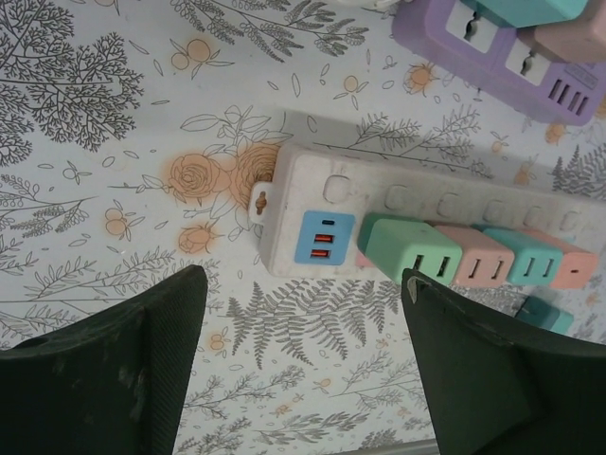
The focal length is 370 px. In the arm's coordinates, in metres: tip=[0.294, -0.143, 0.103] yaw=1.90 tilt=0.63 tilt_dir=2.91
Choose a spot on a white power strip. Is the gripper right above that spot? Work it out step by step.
White power strip: at (365, 187)
Going straight down, the gripper lands at: (251, 212)
Gap right in the picture: about 0.063 m
Gap up in the picture: about 0.015 m
Picture right, in the arm's axes = (cos(yaw), sin(yaw)) = (cos(1.90), sin(1.90)) = (-0.323, 0.946)
Picture up, in the arm's axes = (-sin(yaw), cos(yaw)) = (-0.946, -0.323)
Move = gap right * picture right + gap up * picture up = 0.063 * (-0.323, 0.946) + 0.015 * (-0.946, -0.323) = (-0.035, 0.055) m
Goal = tip + move = (0.294, -0.143) + (-0.035, 0.055) = (0.259, -0.088) m
Length of the move = sqrt((-0.035)^2 + 0.055^2) = 0.065 m
Lined up (within 0.02 m)? 0.065 >= 0.02, so no
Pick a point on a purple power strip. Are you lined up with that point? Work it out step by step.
Purple power strip: at (566, 97)
Going straight down, the gripper lands at: (251, 212)
Gap right in the picture: about 0.210 m
Gap up in the picture: about 0.065 m
Picture right, in the arm's axes = (cos(yaw), sin(yaw)) = (cos(1.90), sin(1.90)) = (-0.323, 0.946)
Picture up, in the arm's axes = (-sin(yaw), cos(yaw)) = (-0.946, -0.323)
Move = gap right * picture right + gap up * picture up = 0.210 * (-0.323, 0.946) + 0.065 * (-0.946, -0.323) = (-0.129, 0.178) m
Goal = tip + move = (0.294, -0.143) + (-0.129, 0.178) = (0.165, 0.035) m
Length of the move = sqrt((-0.129)^2 + 0.178^2) = 0.220 m
Lined up (within 0.02 m)? 0.220 >= 0.02, so no
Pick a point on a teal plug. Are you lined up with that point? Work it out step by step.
Teal plug: at (401, 244)
Going straight down, the gripper lands at: (251, 212)
Gap right in the picture: about 0.064 m
Gap up in the picture: about -0.006 m
Picture right, in the arm's axes = (cos(yaw), sin(yaw)) = (cos(1.90), sin(1.90)) = (-0.323, 0.946)
Picture up, in the arm's axes = (-sin(yaw), cos(yaw)) = (-0.946, -0.323)
Move = gap right * picture right + gap up * picture up = 0.064 * (-0.323, 0.946) + (-0.006) * (-0.946, -0.323) = (-0.015, 0.062) m
Goal = tip + move = (0.294, -0.143) + (-0.015, 0.062) = (0.279, -0.081) m
Length of the move = sqrt((-0.015)^2 + 0.062^2) = 0.064 m
Lined up (within 0.02 m)? 0.064 >= 0.02, so no
